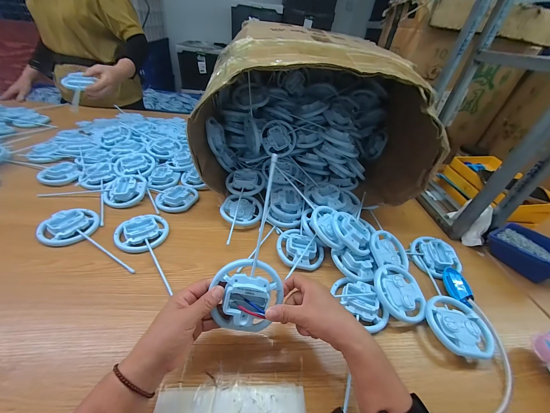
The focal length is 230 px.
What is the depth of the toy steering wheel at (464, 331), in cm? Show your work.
Edges: (429, 299), (489, 359)
Real size ≈ 14.7 cm
Size in pixels = √((489 - 429)² + (359 - 299)²) = 85 px
Depth = focal length × real size / size in pixels = 230 × 14.7 / 85 = 39.8 cm
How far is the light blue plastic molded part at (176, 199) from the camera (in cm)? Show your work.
Edges: (156, 205), (198, 192)
Real size ≈ 11.7 cm
Size in pixels = √((198 - 156)² + (205 - 192)²) = 44 px
Depth = focal length × real size / size in pixels = 230 × 11.7 / 44 = 61.2 cm
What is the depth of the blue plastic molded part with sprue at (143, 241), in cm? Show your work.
Edges: (113, 238), (172, 292)
Real size ≈ 16.3 cm
Size in pixels = √((172 - 113)² + (292 - 238)²) = 80 px
Depth = focal length × real size / size in pixels = 230 × 16.3 / 80 = 46.9 cm
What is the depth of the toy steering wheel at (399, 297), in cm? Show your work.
Edges: (384, 264), (414, 323)
Real size ≈ 12.3 cm
Size in pixels = √((414 - 384)² + (323 - 264)²) = 66 px
Depth = focal length × real size / size in pixels = 230 × 12.3 / 66 = 42.9 cm
